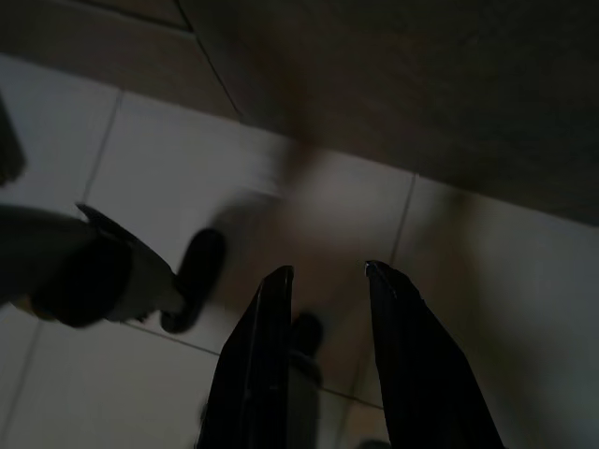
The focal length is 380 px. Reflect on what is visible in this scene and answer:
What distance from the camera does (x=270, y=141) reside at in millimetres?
716

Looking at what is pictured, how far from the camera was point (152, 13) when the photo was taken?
379mm

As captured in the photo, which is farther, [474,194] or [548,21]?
[474,194]

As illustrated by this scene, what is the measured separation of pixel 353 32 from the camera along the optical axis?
316mm

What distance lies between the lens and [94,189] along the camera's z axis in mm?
725

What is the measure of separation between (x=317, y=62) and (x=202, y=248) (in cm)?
41.6

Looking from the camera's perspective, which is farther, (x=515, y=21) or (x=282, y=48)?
(x=282, y=48)

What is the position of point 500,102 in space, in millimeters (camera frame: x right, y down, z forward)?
(193, -110, 353)

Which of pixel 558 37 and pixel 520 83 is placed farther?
pixel 520 83

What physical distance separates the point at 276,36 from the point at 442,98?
177 mm

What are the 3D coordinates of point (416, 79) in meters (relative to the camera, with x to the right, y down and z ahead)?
(0.114, -0.134, 0.358)

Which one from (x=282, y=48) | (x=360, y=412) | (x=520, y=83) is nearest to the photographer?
(x=520, y=83)

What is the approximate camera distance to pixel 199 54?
449 mm

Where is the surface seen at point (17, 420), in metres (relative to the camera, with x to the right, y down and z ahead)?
(-0.516, 0.373, 0.691)

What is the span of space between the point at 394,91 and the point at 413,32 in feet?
0.349

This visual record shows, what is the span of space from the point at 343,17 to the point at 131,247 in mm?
299

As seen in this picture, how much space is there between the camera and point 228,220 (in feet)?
2.318

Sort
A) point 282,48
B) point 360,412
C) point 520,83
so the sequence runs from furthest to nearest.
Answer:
point 360,412 > point 282,48 > point 520,83

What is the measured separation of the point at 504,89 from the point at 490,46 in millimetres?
65

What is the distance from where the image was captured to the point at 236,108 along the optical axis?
0.602 m

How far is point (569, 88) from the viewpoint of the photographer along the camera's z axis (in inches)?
11.85

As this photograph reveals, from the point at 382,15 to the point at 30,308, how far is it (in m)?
0.388

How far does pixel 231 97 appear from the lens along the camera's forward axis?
573 mm
